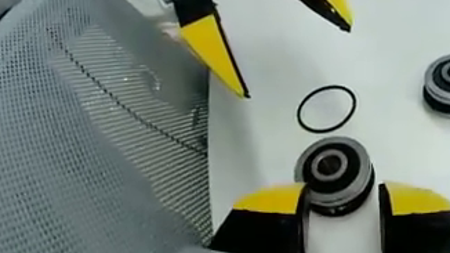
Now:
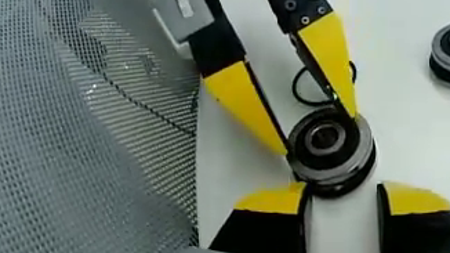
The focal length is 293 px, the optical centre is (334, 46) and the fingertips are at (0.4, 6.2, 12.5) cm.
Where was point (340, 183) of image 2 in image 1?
[342, 204]
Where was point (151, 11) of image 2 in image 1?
[157, 35]
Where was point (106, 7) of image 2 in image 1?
[114, 33]
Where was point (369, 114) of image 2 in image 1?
[366, 142]
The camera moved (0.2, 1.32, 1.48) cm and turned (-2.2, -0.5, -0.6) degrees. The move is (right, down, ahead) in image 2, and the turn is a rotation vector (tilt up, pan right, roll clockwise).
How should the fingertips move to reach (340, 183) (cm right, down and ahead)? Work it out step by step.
Match in image 1: (342, 204)
Lens distortion: too large to triangulate
Estimated depth ≈ 11.8 cm
Right of the camera ≈ 0.2 cm
Down from the camera ≈ 6.0 cm
Offset = (right, down, depth) - fingertips = (0.2, 6.0, 11.8) - (0.4, 6.2, 12.5) = (-0.2, -0.2, -0.7) cm
Is that point where the fingertips would close? yes
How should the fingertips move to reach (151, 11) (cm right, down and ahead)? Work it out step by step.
Match in image 1: (157, 35)
Lens distortion: too large to triangulate
Estimated depth ≈ 25.0 cm
Right of the camera ≈ -18.3 cm
Down from the camera ≈ -3.4 cm
Offset = (right, down, depth) - fingertips = (-18.3, -3.4, 25.0) - (0.4, 6.2, 12.5) = (-18.7, -9.6, 12.5) cm
Is that point where the fingertips would close? no
